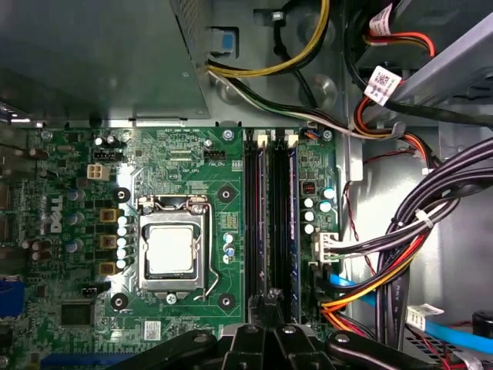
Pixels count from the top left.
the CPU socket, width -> 1.9 inches
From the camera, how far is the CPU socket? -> 8.4 inches
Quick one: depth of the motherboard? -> 8.3 inches
